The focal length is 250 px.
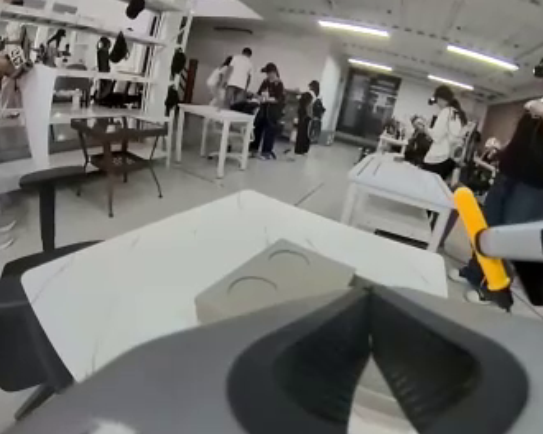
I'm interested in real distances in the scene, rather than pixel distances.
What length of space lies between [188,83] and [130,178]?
13.254 feet

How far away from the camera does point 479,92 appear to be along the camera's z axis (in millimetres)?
3281

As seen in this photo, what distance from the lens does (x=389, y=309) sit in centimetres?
9.4

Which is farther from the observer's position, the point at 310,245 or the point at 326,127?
the point at 326,127

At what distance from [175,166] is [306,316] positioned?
337.1cm

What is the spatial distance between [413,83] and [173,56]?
4.104m

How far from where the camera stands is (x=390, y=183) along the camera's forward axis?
47.28 inches

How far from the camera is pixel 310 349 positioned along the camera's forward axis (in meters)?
0.079

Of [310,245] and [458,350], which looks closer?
[458,350]

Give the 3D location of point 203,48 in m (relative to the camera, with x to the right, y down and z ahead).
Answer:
(-1.864, -3.822, 5.253)

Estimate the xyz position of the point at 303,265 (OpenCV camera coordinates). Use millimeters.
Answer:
(60, 96, 497)

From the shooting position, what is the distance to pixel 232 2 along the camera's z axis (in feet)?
14.498

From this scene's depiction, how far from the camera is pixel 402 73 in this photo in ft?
12.351

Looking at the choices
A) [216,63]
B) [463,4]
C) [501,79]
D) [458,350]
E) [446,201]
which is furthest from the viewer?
[216,63]

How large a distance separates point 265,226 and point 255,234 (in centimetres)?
5.4

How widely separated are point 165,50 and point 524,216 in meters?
3.929

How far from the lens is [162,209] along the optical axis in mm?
2211

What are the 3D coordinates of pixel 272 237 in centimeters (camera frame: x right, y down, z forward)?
(0.1, 5.4, 67.1)

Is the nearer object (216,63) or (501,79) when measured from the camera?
(501,79)

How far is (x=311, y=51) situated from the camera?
170.99 inches

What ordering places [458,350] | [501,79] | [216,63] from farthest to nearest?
[216,63]
[501,79]
[458,350]

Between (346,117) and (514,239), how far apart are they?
5021 mm

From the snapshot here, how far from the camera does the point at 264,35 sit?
4620 mm
